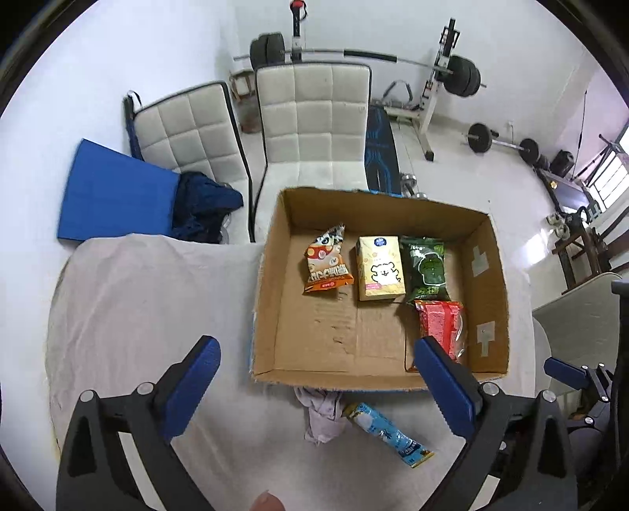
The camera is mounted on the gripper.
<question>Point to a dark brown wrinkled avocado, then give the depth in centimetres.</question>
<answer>not in frame</answer>
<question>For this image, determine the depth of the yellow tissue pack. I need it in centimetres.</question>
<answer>33.8 centimetres</answer>
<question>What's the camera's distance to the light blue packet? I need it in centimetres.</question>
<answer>27.4 centimetres</answer>
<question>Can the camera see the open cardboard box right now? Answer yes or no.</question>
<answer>yes</answer>
